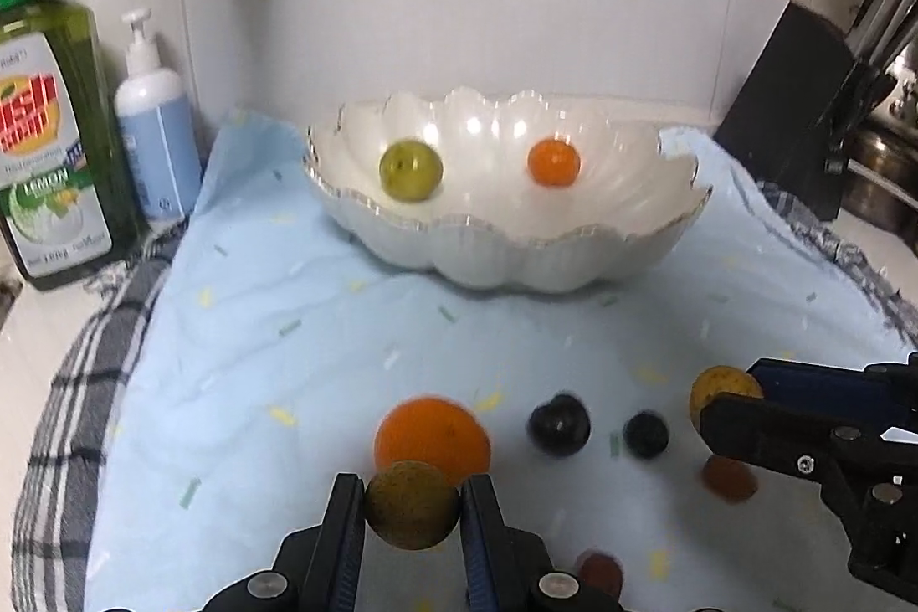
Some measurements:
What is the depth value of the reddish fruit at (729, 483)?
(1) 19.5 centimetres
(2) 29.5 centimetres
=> (1) 19.5 centimetres
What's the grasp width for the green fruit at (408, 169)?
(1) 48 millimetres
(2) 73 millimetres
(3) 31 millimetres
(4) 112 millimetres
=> (1) 48 millimetres
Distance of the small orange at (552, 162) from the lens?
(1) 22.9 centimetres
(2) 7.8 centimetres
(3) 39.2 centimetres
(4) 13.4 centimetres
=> (3) 39.2 centimetres
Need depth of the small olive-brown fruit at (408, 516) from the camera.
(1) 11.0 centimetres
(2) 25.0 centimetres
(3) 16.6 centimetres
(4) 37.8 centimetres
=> (1) 11.0 centimetres
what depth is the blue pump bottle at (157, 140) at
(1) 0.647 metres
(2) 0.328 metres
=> (2) 0.328 metres
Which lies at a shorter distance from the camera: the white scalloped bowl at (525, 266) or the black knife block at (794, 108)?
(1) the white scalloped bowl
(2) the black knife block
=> (1) the white scalloped bowl
